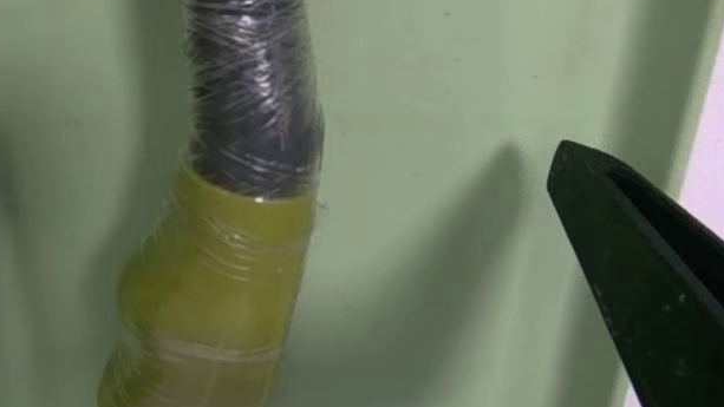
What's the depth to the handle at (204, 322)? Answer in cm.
11.0 centimetres.

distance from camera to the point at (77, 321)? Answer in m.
0.142 metres.

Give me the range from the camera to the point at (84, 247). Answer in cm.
13.6 centimetres.

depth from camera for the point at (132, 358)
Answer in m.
0.117 metres.

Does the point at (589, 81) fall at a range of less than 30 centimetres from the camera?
Yes.

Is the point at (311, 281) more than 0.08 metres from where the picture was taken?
Yes.

